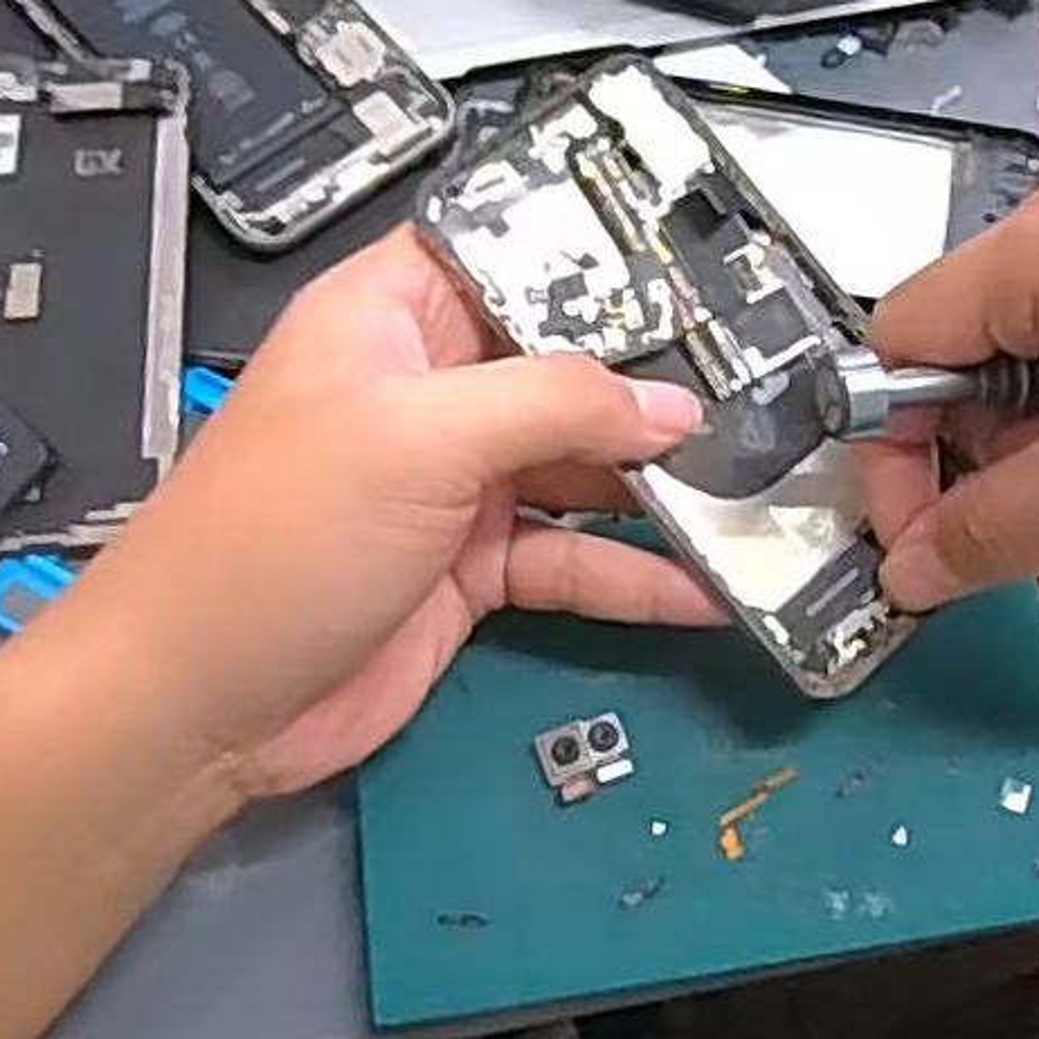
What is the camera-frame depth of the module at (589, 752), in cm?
32.5
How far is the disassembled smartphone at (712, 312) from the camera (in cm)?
31.9
